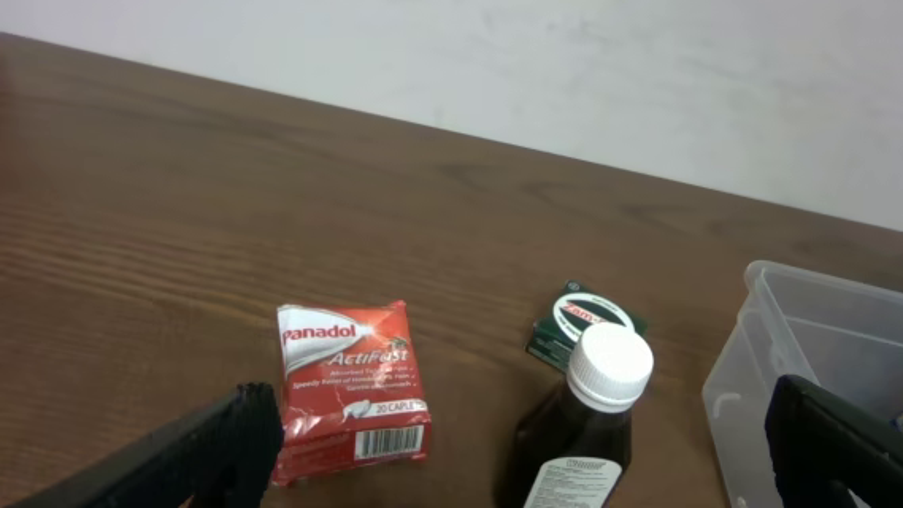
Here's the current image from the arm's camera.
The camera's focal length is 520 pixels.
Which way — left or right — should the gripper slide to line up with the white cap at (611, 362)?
right

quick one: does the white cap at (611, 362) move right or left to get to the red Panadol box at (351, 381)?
left

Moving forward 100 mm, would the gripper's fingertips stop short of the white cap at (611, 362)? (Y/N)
N

